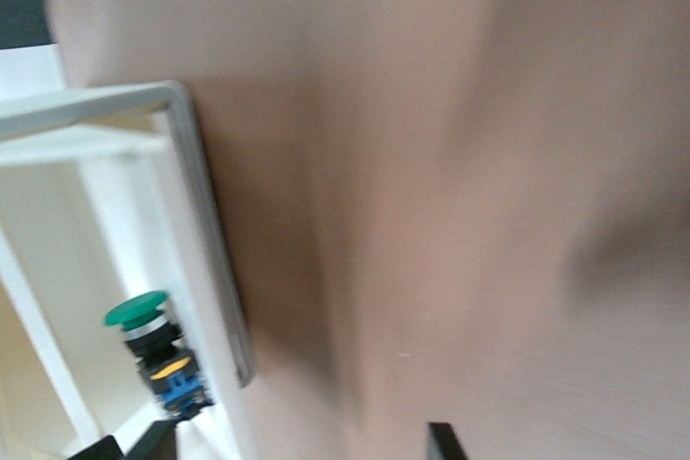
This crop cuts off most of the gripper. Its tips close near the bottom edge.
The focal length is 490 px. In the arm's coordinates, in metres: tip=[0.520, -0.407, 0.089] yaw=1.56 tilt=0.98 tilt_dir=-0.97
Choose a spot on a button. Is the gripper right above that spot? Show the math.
Button: pixel (152, 341)
Where the gripper would land: (477, 331)
Gap right in the picture ≈ -0.166 m
Gap up in the picture ≈ -0.063 m
Picture right, in the arm's axes = (cos(yaw), sin(yaw)) = (cos(1.56), sin(1.56)) = (0.011, 1.000)
Picture up, in the arm's axes = (-sin(yaw), cos(yaw)) = (-1.000, 0.011)
Move = gap right * picture right + gap up * picture up = -0.166 * (0.011, 1.000) + (-0.063) * (-1.000, 0.011) = (0.061, -0.167) m
Goal = tip + move = (0.520, -0.407) + (0.061, -0.167) = (0.581, -0.574) m
Distance to move = sqrt(0.061^2 + (-0.167)^2) = 0.178 m
Lined up (within 0.02 m)? 0.178 >= 0.02, so no
